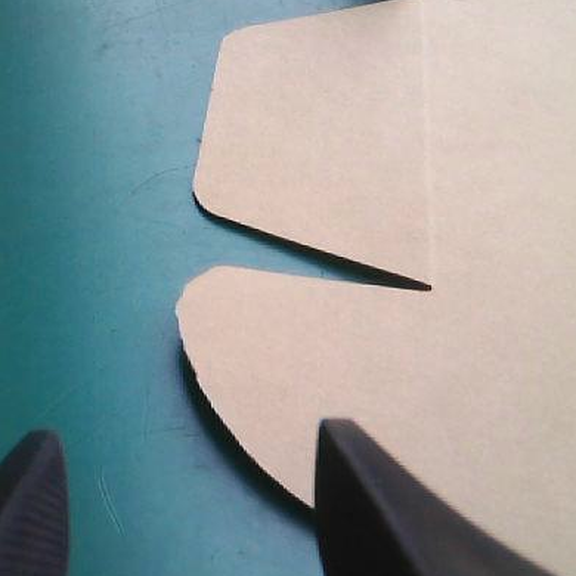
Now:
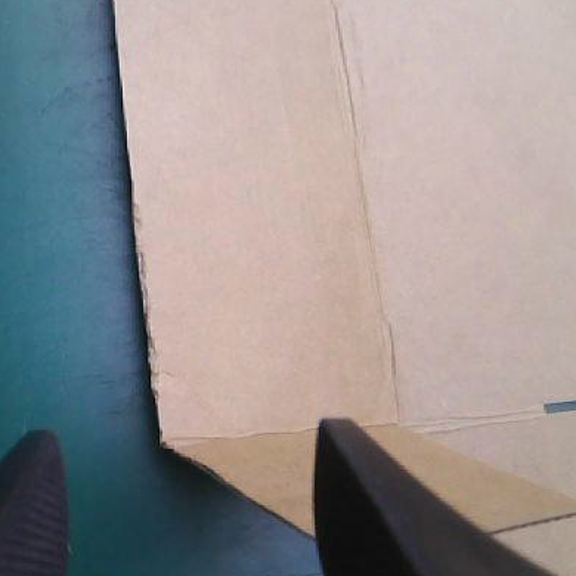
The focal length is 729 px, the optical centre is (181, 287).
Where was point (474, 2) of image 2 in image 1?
[543, 105]
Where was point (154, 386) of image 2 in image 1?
[242, 443]
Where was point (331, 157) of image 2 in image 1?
[416, 230]
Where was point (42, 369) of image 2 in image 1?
[123, 424]
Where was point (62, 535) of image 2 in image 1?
on the gripper
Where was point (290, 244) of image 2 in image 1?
[381, 307]
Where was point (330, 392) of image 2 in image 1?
[440, 454]
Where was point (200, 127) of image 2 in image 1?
[283, 208]
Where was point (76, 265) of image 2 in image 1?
[161, 326]
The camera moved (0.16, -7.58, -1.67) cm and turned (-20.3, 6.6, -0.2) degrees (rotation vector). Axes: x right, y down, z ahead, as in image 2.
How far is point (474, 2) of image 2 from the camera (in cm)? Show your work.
Match in image 1: (543, 105)
Lens distortion: small
Corrected for the turn = (543, 105) rotated by (20.3, -6.6, 0.2) degrees = (494, -189)
Disparity in y = -189 - 2 = -191 px
Pixels from centre = -189 - 287 = -476 px
Depth = (focal length * move down - pixels from centre * move ahead) / disparity = (729 * (-7.58) - (-476) * (-1.67)) / (-191) = (-5525.82 - 794.92) / (-191) = -6320.74 / (-191) = 33.1 cm
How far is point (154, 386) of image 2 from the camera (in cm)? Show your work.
Match in image 1: (242, 443)
Lens distortion: small
Corrected for the turn = (242, 443) rotated by (20.3, -6.6, 0.2) degrees = (157, 181)
Disparity in y = 181 - 386 = -205 px
Pixels from centre = 181 - 287 = -106 px
Depth = (focal length * move down - pixels from centre * move ahead) / disparity = (729 * (-7.58) - (-106) * (-1.67)) / (-205) = (-5525.82 - 177.02) / (-205) = -5702.84 / (-205) = 27.8 cm
